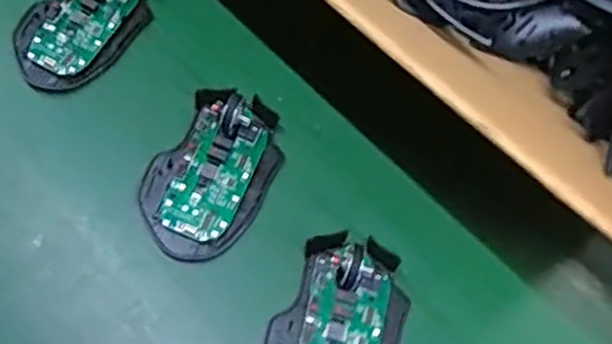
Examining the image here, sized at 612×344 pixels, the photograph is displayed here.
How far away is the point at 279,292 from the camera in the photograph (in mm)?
393

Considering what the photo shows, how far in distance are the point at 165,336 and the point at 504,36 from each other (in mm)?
267

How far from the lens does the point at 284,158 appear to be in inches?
17.12

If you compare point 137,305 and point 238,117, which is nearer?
point 137,305

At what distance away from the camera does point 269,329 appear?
383 millimetres

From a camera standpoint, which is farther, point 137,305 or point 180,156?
point 180,156

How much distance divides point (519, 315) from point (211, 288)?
200 millimetres

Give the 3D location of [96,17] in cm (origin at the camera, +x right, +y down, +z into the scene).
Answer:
(-14.8, -10.9, 45.8)

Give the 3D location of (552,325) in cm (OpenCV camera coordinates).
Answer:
(15.6, 9.8, 43.3)

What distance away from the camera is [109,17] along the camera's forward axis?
46.0cm

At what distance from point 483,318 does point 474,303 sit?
0.01 metres

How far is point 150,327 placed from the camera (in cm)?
37.7

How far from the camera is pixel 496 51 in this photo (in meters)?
0.41

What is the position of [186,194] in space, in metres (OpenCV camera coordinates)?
(-0.075, 0.014, 0.406)

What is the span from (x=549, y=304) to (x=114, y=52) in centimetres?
33.4

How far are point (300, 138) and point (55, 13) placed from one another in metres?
0.19

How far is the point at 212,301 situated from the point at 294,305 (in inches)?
1.95

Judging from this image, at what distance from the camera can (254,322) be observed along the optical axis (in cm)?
38.4

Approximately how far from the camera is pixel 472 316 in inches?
17.18

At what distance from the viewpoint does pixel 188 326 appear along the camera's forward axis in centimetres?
37.9
